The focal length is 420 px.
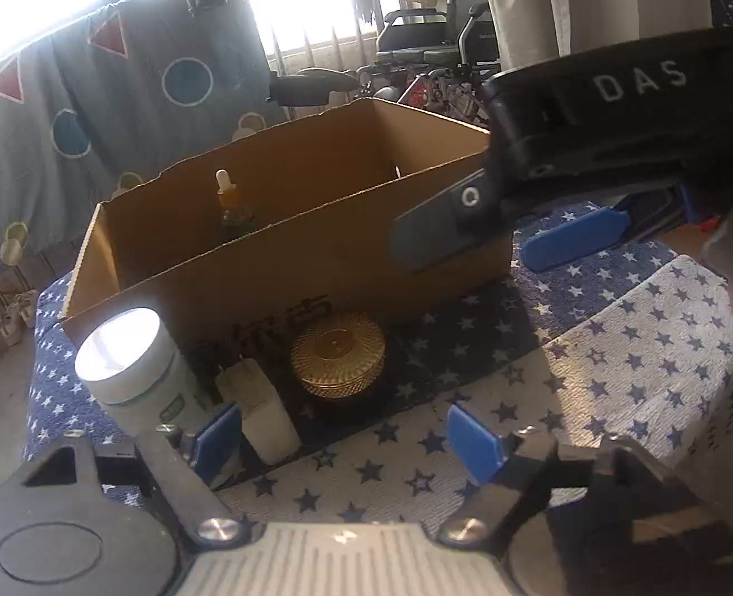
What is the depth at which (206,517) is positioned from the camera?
0.062m

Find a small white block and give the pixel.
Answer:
(264, 409)

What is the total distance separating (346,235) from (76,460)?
0.651 feet

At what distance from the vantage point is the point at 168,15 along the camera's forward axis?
4.193ft

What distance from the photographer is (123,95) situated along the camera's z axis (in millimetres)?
1364

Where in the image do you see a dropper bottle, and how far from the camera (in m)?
(230,205), 0.366 m

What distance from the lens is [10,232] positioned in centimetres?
133.7

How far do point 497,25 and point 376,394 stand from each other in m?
1.230

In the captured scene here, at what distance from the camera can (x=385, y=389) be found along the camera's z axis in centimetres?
26.7

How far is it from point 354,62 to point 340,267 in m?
1.990

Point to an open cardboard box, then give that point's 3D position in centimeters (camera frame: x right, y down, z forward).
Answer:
(317,269), at (-2.9, -1.7, 25.3)

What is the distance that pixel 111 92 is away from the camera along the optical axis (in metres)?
1.333

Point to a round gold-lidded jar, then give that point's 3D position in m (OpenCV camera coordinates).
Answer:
(339, 362), at (-0.015, 0.036, 0.236)

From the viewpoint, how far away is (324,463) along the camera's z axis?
0.757 feet

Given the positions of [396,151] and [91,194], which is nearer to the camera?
[396,151]

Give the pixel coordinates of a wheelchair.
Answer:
(441, 40)

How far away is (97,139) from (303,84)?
0.903 meters

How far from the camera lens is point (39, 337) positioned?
15.89 inches

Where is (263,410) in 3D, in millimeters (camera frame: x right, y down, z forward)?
(-54, 59, 211)

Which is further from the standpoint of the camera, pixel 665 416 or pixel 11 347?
pixel 11 347

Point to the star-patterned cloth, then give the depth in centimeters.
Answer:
[621,353], 24.6 centimeters

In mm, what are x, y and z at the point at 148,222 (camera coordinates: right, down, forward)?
(-223, -79, 385)

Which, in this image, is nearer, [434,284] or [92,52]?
[434,284]
